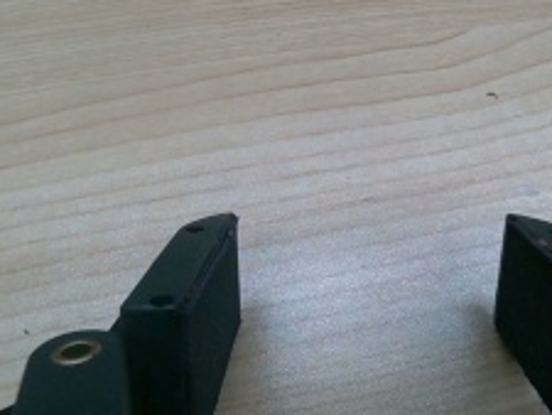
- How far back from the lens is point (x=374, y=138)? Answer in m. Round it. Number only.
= 0.13
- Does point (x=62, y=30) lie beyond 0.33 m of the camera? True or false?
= false
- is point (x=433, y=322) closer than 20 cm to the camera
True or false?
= true
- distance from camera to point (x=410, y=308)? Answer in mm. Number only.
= 108
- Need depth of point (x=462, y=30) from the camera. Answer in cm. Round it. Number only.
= 15
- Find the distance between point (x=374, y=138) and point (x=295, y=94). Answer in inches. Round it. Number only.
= 1
